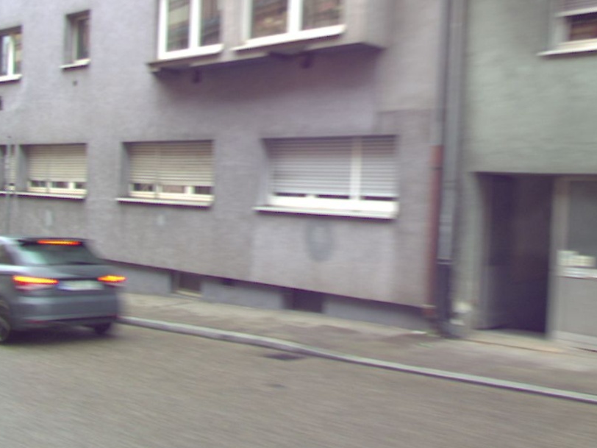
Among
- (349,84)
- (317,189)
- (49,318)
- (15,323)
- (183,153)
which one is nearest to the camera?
(49,318)

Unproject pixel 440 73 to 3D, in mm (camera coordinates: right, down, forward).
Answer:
(1917, -1965, 9786)

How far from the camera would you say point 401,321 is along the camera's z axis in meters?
10.5

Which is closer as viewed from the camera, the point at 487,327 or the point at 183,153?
the point at 487,327

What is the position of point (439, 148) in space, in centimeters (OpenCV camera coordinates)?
(190, -99, 978)

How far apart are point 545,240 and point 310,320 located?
162 inches

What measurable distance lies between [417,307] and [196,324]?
10.8 ft

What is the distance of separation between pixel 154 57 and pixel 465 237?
7820 mm

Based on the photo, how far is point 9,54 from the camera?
18869 millimetres

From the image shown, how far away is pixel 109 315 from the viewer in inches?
349

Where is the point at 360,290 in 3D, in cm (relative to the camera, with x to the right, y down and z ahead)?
(93, 96, 1084)

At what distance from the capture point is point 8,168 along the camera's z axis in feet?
59.3

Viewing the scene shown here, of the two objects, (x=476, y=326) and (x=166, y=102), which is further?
(x=166, y=102)

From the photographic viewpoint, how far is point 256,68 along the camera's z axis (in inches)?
496

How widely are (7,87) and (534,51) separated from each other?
13.9m

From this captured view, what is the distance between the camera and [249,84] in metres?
12.7

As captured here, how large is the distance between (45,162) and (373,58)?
32.9ft

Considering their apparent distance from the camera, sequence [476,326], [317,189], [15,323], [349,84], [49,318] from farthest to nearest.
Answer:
1. [317,189]
2. [349,84]
3. [476,326]
4. [15,323]
5. [49,318]

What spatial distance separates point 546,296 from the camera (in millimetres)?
12057

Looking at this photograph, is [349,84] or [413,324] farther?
[349,84]

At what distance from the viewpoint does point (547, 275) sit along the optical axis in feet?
39.4

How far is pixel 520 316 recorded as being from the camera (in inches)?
441

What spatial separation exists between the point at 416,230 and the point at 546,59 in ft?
9.30
